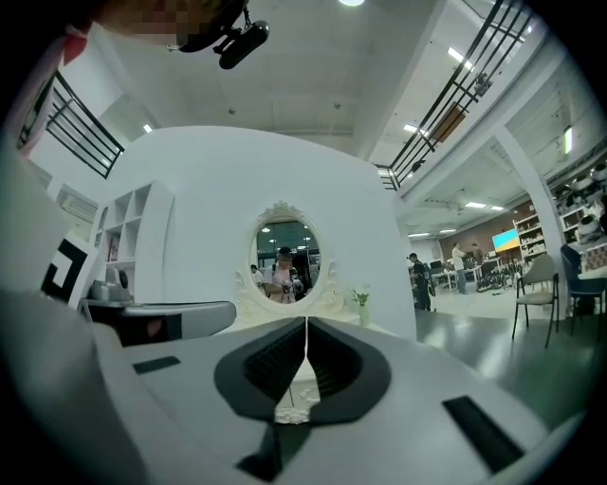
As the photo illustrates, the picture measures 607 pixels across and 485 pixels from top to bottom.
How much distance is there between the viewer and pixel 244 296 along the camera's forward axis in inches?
31.01

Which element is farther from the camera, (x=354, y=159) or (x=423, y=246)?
(x=423, y=246)

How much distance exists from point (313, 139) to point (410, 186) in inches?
136.37

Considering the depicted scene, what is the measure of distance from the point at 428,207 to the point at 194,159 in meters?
4.649

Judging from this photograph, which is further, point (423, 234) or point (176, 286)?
point (423, 234)

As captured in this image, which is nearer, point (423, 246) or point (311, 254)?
point (311, 254)

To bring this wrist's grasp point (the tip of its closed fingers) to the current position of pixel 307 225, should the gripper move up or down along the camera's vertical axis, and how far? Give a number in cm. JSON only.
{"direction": "up", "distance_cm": 17.6}

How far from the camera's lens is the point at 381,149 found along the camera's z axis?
4.134m

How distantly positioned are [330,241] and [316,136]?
483.1cm

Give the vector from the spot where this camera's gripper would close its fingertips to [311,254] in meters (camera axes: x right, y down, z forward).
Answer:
(0.037, 0.012, 0.831)

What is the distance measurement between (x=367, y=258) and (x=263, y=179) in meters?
0.966

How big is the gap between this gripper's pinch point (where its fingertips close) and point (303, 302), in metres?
0.750

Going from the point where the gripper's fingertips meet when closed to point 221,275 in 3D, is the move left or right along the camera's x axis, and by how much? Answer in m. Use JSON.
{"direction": "left", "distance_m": 0.535}

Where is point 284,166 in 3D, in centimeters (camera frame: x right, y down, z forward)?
(-18.8, -64.5, 107.9)

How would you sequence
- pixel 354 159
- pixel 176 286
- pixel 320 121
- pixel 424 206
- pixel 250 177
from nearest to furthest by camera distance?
pixel 176 286 → pixel 250 177 → pixel 354 159 → pixel 424 206 → pixel 320 121

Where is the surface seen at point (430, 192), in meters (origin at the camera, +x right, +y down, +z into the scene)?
(2.605, -1.100, 2.372)

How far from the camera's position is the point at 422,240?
14.567 ft

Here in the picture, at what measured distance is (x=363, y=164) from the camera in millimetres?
1193

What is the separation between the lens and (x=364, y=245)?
95.4cm

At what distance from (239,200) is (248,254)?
415 millimetres

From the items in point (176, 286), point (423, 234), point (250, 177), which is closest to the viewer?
point (176, 286)

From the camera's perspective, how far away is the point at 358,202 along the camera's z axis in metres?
1.051

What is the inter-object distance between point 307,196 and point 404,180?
137.29 inches

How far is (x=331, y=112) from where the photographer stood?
10.968 ft

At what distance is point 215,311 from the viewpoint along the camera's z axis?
0.113 meters

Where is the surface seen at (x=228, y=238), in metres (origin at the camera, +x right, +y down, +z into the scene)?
(-0.527, -0.042, 0.882)

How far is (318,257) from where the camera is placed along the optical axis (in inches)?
36.65
